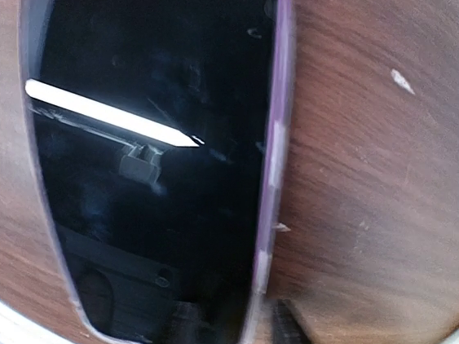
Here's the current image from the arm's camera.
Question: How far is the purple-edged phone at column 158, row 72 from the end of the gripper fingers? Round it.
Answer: 8 centimeters

